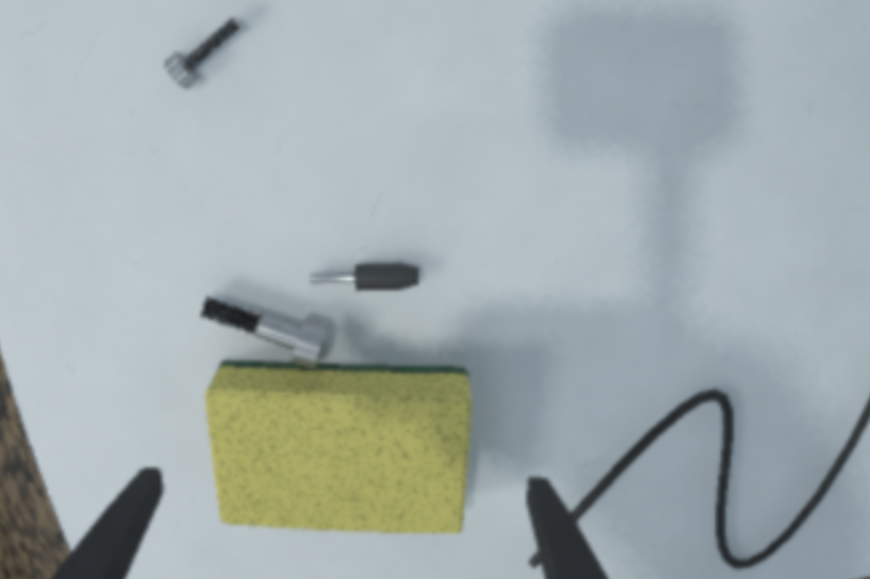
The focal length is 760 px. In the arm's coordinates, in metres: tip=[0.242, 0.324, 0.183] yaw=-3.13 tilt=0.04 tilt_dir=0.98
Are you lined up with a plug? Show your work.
Plug: pixel (374, 276)
Where the gripper would land: (374, 268)
Error right in the image ≈ 0.001 m
Error up in the image ≈ -0.002 m
Image right, in the arm's axes = (cos(yaw), sin(yaw)) = (cos(-3.13), sin(-3.13)) = (-1.000, -0.012)
Image up, in the arm's axes = (-sin(yaw), cos(yaw)) = (0.012, -1.000)
Move = error right * image right + error up * image up = 0.001 * (-1.000, -0.012) + (-0.002) * (0.012, -1.000) = (-0.001, 0.002) m
New position = tip + move = (0.242, 0.324) + (-0.001, 0.002) = (0.241, 0.326) m
Distance to move = sqrt((-0.001)^2 + 0.002^2) = 0.002 m
Lined up (within 0.02 m)? 0.002 < 0.02, so yes
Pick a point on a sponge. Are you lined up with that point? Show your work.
Sponge: pixel (340, 446)
Where the gripper would land: (374, 268)
Error right in the image ≈ -0.012 m
Error up in the image ≈ -0.066 m
Image right, in the arm's axes = (cos(yaw), sin(yaw)) = (cos(-3.13), sin(-3.13)) = (-1.000, -0.012)
Image up, in the arm's axes = (-sin(yaw), cos(yaw)) = (0.012, -1.000)
Move = error right * image right + error up * image up = -0.012 * (-1.000, -0.012) + (-0.066) * (0.012, -1.000) = (0.011, 0.066) m
New position = tip + move = (0.242, 0.324) + (0.011, 0.066) = (0.253, 0.390) m
Distance to move = sqrt(0.011^2 + 0.066^2) = 0.067 m
Lined up (within 0.02 m)? 0.067 >= 0.02, so no
